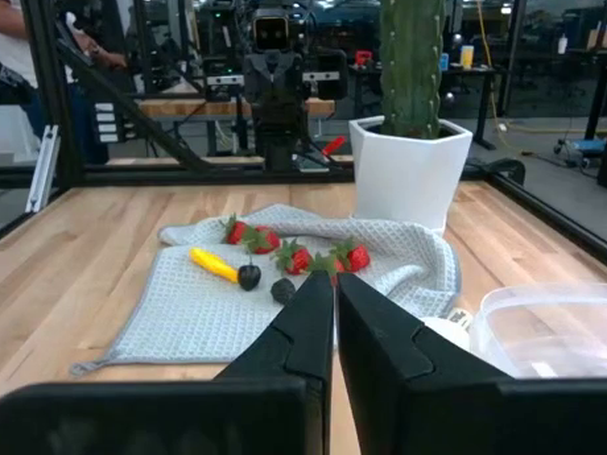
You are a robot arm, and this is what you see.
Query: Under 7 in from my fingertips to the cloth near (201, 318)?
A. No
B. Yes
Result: A
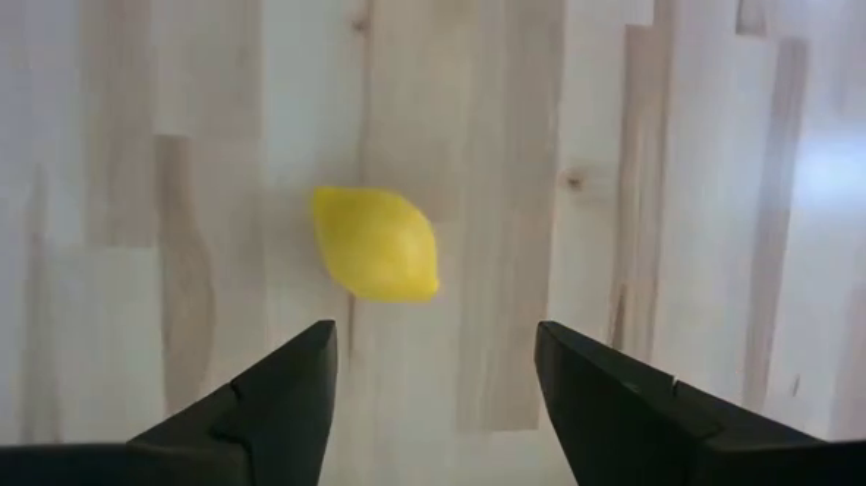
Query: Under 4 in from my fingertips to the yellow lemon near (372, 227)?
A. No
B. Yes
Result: B
